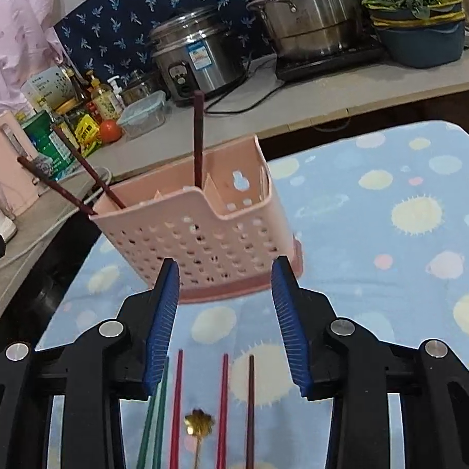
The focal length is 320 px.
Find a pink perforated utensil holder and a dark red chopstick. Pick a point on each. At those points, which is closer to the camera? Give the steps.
Pink perforated utensil holder: at (223, 232), depth ≈ 29.7 cm
Dark red chopstick: at (223, 393), depth ≈ 24.7 cm
Compare the depths: 24.7 < 29.7
Closer to the camera: dark red chopstick
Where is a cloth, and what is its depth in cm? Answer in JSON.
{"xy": [421, 244], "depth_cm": 28.3}
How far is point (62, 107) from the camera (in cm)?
108.1
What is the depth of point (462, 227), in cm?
27.0
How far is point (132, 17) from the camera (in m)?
1.050
